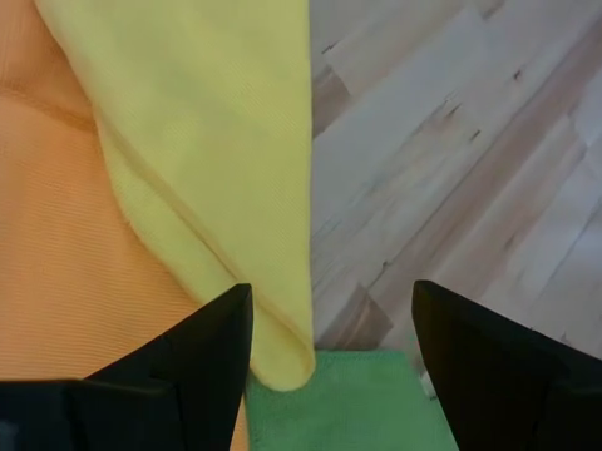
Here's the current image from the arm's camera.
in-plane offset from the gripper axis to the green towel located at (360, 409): 3.2 cm to the right, 13.9 cm down
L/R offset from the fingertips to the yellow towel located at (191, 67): 6.8 cm to the left
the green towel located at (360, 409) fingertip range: 17.8 cm
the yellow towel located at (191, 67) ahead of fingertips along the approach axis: 14.7 cm
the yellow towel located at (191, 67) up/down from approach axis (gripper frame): 6.4 cm up
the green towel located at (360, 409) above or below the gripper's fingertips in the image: below
